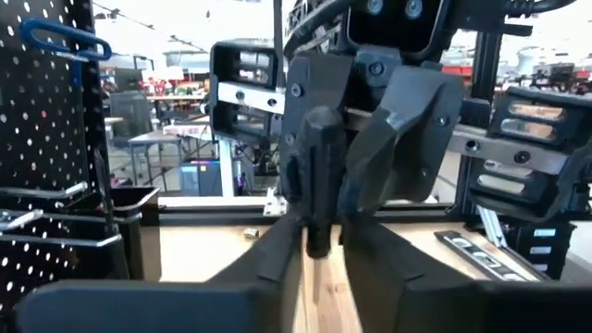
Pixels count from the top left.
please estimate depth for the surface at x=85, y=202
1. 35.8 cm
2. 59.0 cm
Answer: 1. 35.8 cm
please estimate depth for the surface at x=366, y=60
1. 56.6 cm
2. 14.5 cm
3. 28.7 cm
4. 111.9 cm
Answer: 2. 14.5 cm
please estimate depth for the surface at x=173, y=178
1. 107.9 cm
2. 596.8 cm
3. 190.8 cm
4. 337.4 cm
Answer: 4. 337.4 cm
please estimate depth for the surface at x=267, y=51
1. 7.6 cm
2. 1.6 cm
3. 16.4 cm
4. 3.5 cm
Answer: 3. 16.4 cm
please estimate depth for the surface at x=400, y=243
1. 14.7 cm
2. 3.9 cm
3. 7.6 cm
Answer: 3. 7.6 cm
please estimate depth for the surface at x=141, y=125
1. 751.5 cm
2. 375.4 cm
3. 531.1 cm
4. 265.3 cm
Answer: 2. 375.4 cm
